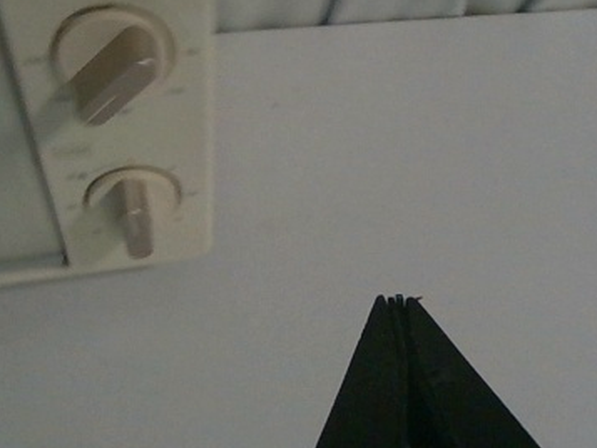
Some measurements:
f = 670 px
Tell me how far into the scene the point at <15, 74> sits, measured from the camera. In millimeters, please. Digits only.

206

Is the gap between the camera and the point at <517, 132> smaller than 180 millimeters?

No

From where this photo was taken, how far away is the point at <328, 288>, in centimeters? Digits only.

34.8

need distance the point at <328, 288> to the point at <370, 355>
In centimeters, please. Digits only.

26.4

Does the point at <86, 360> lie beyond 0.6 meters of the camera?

No

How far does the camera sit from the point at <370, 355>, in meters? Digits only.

0.085

